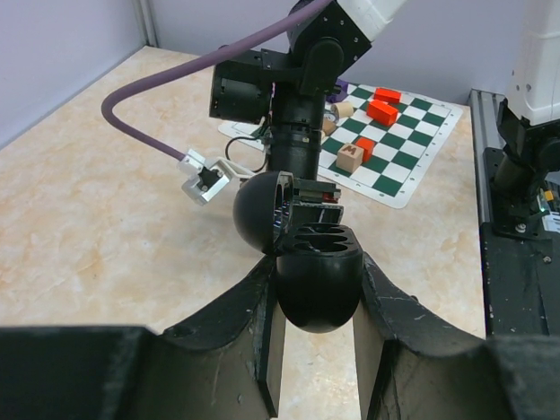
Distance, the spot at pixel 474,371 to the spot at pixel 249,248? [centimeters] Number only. 45.8
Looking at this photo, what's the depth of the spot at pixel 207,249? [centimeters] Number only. 48.6
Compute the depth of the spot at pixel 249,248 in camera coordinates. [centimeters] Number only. 48.8
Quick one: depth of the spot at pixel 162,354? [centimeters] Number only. 4.2
